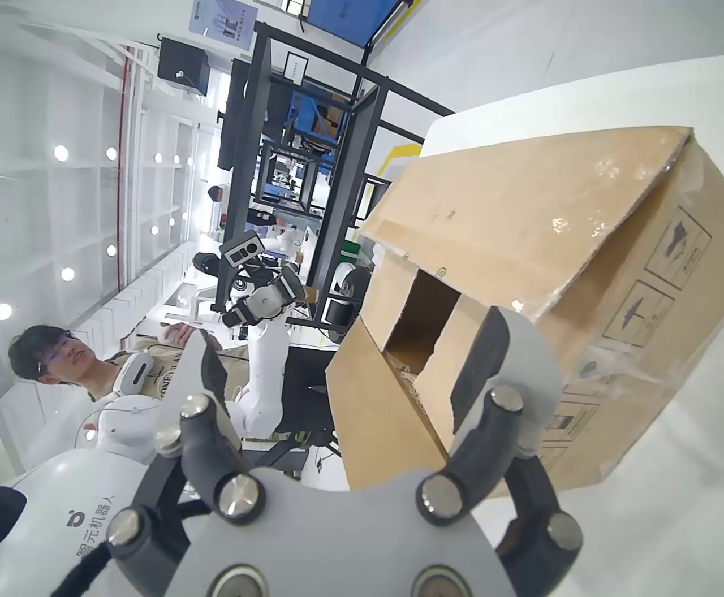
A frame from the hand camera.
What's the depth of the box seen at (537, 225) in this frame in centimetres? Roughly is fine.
roughly 16 cm
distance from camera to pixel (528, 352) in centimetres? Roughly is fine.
roughly 8 cm
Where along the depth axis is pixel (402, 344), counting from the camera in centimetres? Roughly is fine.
roughly 38 cm
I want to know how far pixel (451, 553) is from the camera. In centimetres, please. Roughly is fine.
roughly 5 cm
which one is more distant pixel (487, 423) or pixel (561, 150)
pixel (561, 150)
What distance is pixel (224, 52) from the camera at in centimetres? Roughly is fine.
roughly 296 cm
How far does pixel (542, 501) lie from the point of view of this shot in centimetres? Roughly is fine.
roughly 7 cm
